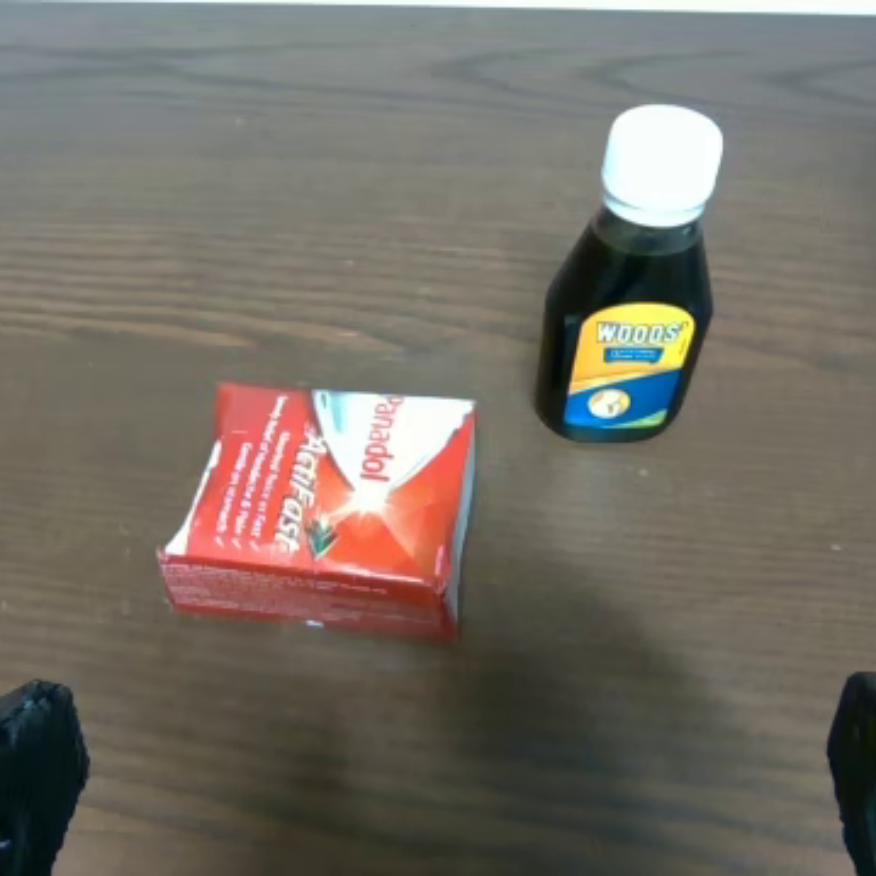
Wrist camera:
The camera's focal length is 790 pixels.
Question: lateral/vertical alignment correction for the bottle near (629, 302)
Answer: Right: 5.7 cm; up: 0.5 cm.

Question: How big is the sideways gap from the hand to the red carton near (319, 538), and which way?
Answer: Left: 3.2 cm.

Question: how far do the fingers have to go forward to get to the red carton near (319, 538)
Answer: 11.3 cm.

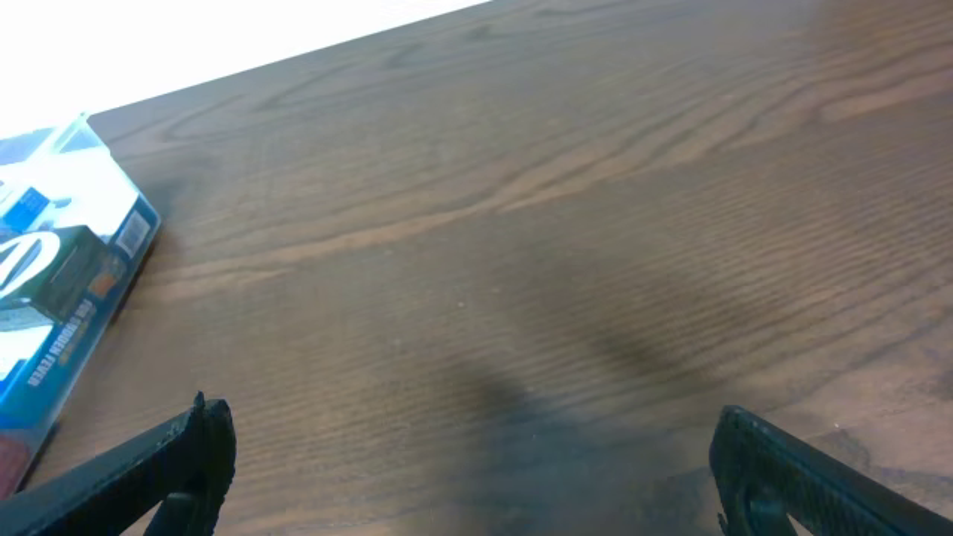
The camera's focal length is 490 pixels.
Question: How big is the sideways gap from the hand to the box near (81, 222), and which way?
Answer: Left: 26.6 cm.

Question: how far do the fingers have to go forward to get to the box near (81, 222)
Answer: 23.3 cm.

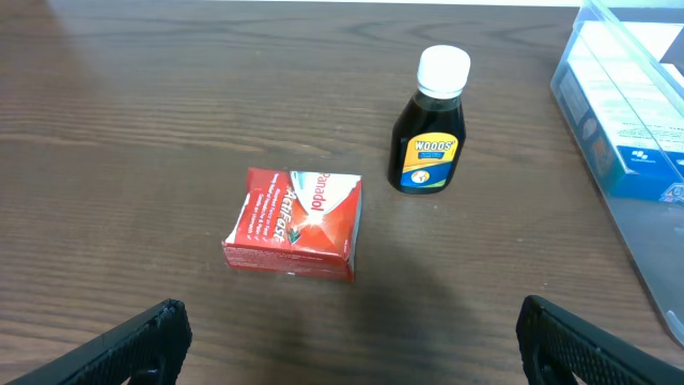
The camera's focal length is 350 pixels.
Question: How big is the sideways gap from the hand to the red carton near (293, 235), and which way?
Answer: Left: 3.2 cm.

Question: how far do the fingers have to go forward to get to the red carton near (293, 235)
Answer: 11.4 cm.

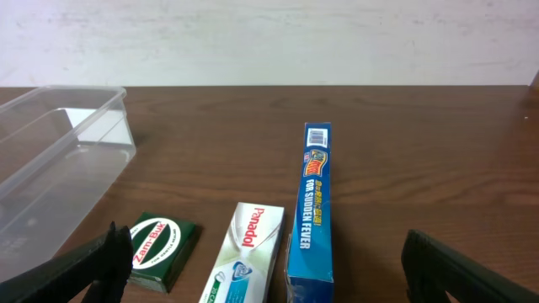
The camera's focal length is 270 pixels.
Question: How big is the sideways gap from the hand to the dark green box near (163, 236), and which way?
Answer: Left: 9.8 cm.

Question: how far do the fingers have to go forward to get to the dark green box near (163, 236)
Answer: 12.8 cm.

